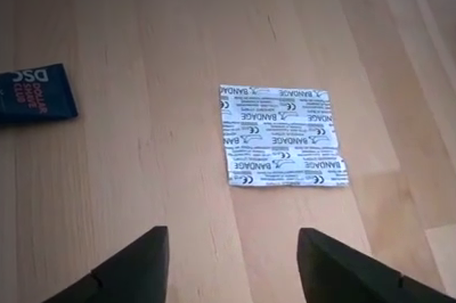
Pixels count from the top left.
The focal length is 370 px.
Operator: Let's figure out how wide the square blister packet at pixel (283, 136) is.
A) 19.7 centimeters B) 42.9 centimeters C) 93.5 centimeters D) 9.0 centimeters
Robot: D
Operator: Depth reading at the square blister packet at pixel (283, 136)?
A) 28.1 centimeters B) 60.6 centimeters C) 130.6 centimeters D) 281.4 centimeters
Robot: A
